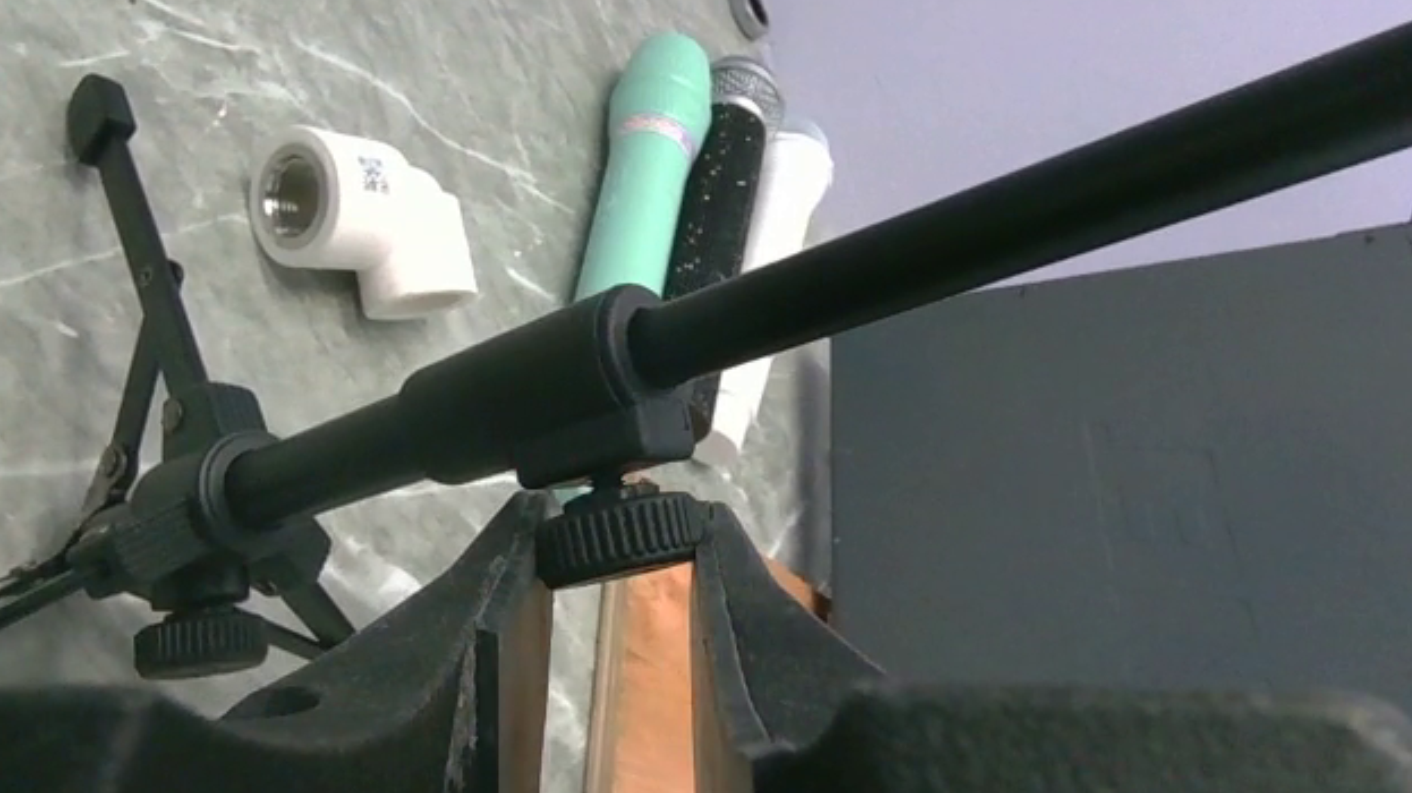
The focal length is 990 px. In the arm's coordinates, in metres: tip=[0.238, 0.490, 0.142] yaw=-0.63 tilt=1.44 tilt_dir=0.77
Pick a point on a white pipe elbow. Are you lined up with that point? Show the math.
White pipe elbow: at (363, 220)
Going straight down, the gripper lands at: (165, 646)
Offset right in the image ≈ 0.010 m
Offset up in the image ≈ 0.110 m
Image right, in the arm's axes = (cos(yaw), sin(yaw)) = (cos(-0.63), sin(-0.63)) = (0.808, -0.589)
Image up, in the arm's axes = (-sin(yaw), cos(yaw)) = (0.589, 0.808)
Move = offset right * image right + offset up * image up = 0.010 * (0.808, -0.589) + 0.110 * (0.589, 0.808) = (0.073, 0.083) m
New position = tip + move = (0.238, 0.490) + (0.073, 0.083) = (0.311, 0.573) m
Length of the move = sqrt(0.073^2 + 0.083^2) = 0.111 m
Lined up (within 0.02 m)? 0.111 >= 0.02, so no
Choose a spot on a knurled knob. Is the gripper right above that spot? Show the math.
Knurled knob: at (622, 531)
Going straight down, the gripper lands at: (165, 646)
Offset right in the image ≈ -0.015 m (measured parallel to the ground, though from here the point appears right of the landing spot)
Offset up in the image ≈ -0.010 m (measured parallel to the ground, though from here the point appears above the landing spot)
Image right, in the arm's axes = (cos(yaw), sin(yaw)) = (cos(-0.63), sin(-0.63)) = (0.808, -0.589)
Image up, in the arm's axes = (-sin(yaw), cos(yaw)) = (0.589, 0.808)
Move = offset right * image right + offset up * image up = -0.015 * (0.808, -0.589) + (-0.010) * (0.589, 0.808) = (-0.018, 0.001) m
New position = tip + move = (0.238, 0.490) + (-0.018, 0.001) = (0.220, 0.491) m
Length of the move = sqrt((-0.018)^2 + 0.001^2) = 0.018 m
Lined up (within 0.02 m)? 0.018 < 0.02, so yes
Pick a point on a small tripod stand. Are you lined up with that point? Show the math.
Small tripod stand: at (168, 513)
Going straight down, the gripper lands at: (165, 646)
Offset right in the image ≈ -0.035 m
Offset up in the image ≈ 0.007 m
Image right, in the arm's axes = (cos(yaw), sin(yaw)) = (cos(-0.63), sin(-0.63)) = (0.808, -0.589)
Image up, in the arm's axes = (-sin(yaw), cos(yaw)) = (0.589, 0.808)
Move = offset right * image right + offset up * image up = -0.035 * (0.808, -0.589) + 0.007 * (0.589, 0.808) = (-0.024, 0.026) m
New position = tip + move = (0.238, 0.490) + (-0.024, 0.026) = (0.214, 0.516) m
Length of the move = sqrt((-0.024)^2 + 0.026^2) = 0.035 m
Lined up (within 0.02 m)? 0.035 >= 0.02, so no
